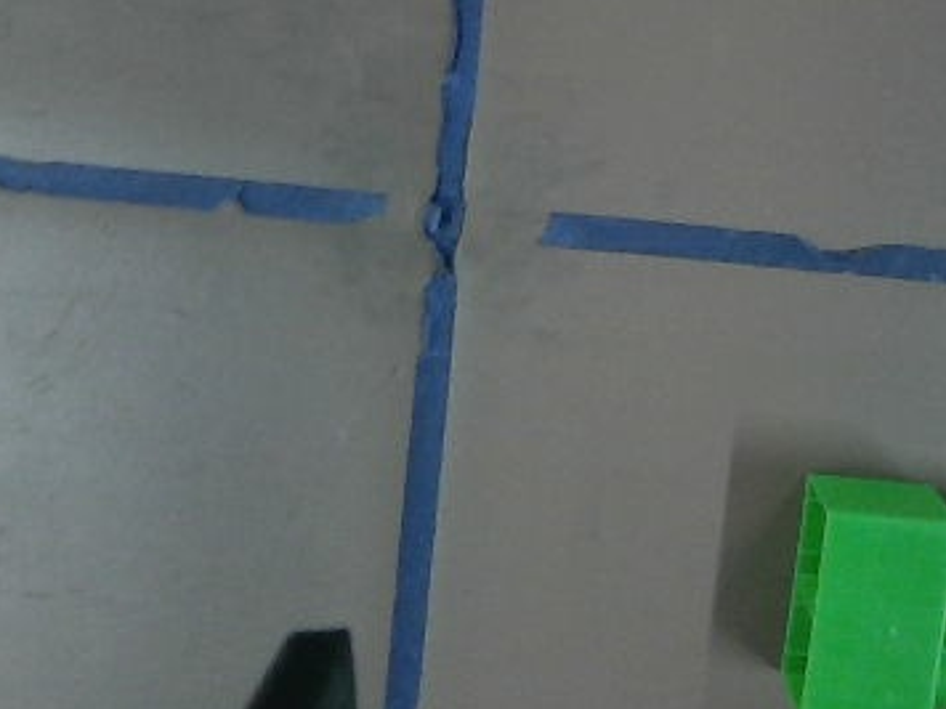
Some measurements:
If only the left half of the picture were kept, would the green block near (878, 657) be cropped out?
Yes.
If the green block near (878, 657) were pushed a little toward the left edge of the frame, would it get farther from the centre?
No.
